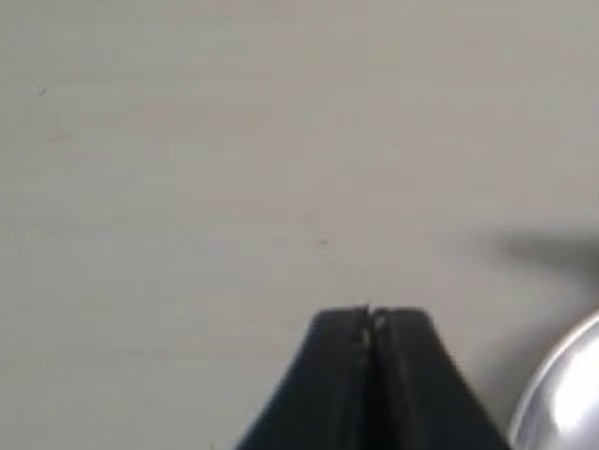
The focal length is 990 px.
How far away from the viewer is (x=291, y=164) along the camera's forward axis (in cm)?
46.6

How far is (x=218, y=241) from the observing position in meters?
0.427

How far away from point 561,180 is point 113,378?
8.72 inches

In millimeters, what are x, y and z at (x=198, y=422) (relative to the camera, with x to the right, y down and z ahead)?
(-35, 68, 361)

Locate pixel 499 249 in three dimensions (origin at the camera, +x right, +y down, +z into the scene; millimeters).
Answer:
(86, 11, 426)

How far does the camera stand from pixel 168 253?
0.422 m

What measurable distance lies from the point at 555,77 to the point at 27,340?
0.301 m

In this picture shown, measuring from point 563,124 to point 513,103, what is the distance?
0.093 feet

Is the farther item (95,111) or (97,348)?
(95,111)

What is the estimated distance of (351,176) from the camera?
0.459 m

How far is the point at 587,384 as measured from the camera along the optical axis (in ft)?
1.194

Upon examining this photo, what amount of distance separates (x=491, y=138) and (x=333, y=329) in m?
0.387

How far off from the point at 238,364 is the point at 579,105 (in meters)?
0.237

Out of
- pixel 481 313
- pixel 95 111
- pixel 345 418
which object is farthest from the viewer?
pixel 95 111

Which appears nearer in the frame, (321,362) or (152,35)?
(321,362)

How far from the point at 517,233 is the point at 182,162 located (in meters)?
0.157

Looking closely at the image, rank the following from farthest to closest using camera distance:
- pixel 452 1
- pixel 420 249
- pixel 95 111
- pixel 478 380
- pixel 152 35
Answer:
pixel 452 1 → pixel 152 35 → pixel 95 111 → pixel 420 249 → pixel 478 380

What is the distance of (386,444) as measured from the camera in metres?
0.094

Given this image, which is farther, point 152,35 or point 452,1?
point 452,1

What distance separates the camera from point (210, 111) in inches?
19.48

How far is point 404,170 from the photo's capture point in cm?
46.3

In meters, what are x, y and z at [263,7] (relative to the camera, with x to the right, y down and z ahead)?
(-0.022, -0.127, 0.571)

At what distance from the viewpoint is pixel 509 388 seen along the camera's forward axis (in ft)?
1.222
